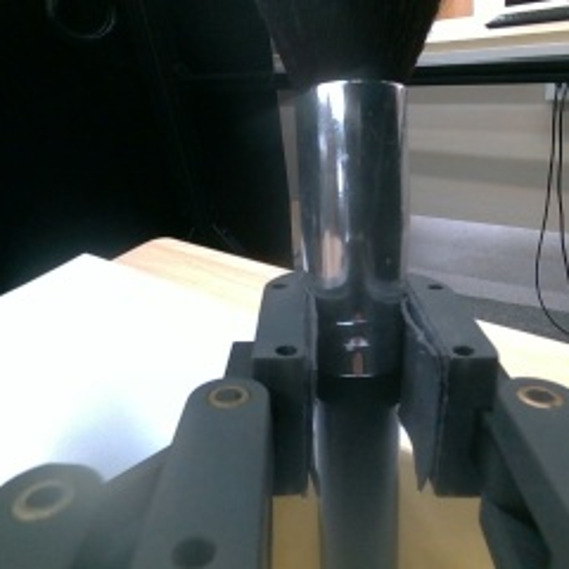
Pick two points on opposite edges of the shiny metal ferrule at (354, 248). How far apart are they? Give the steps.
Actual size ≈ 4.8 cm
Opposite edges: (349, 81), (358, 375)
Size in pixels = √((358 - 349)² + (375 - 81)²) = 294 px
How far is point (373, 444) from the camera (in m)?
0.091
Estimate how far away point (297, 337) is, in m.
0.078
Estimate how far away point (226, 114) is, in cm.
134.1
